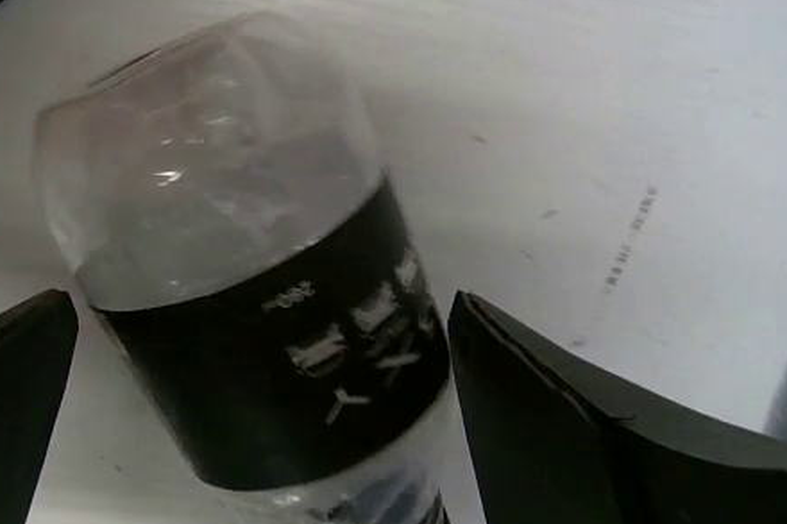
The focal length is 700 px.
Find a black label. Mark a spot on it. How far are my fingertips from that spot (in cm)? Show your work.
Where the fingertips would meet: at (260, 310), depth ≈ 14.9 cm
Black label: at (287, 374), depth ≈ 12.1 cm
Ahead = object depth - fingertip depth = 12.1 - 14.9 = -2.8 cm
Right of the fingertips ≈ 0.6 cm
Down from the fingertips ≈ 0.8 cm
Distance = sqrt(ahead^2 + right^2 + down^2) = sqrt((-2.8)^2 + 0.6^2 + 0.8^2) = 3.0 cm
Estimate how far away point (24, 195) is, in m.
0.17
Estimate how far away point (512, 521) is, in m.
0.11
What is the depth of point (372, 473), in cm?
13.1
